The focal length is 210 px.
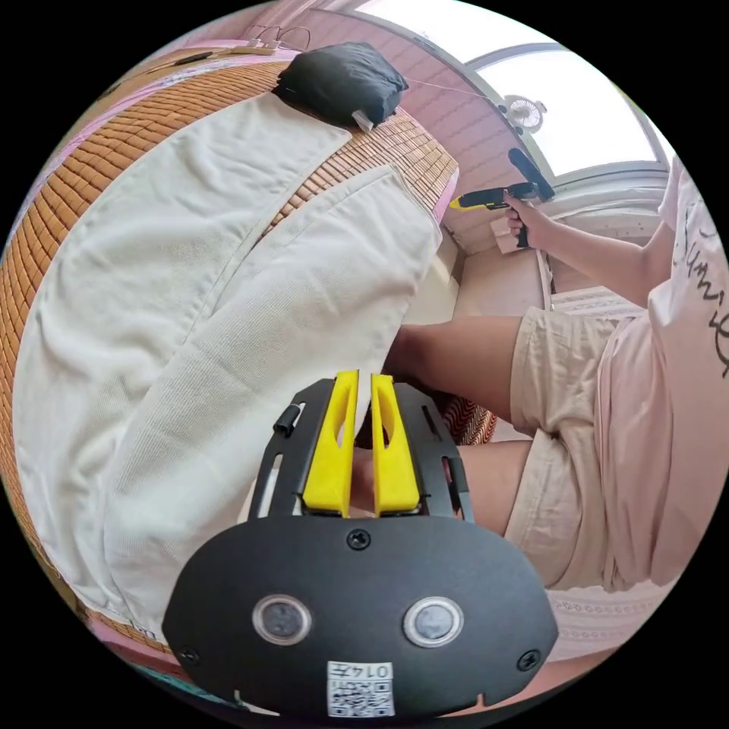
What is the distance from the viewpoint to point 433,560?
0.040 m

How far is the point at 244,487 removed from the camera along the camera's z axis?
168mm

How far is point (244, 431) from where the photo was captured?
0.559 ft

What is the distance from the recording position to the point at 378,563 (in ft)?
0.131

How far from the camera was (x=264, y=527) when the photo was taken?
0.149ft

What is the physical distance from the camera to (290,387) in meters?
0.197

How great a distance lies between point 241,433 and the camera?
0.168m

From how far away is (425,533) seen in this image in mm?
46
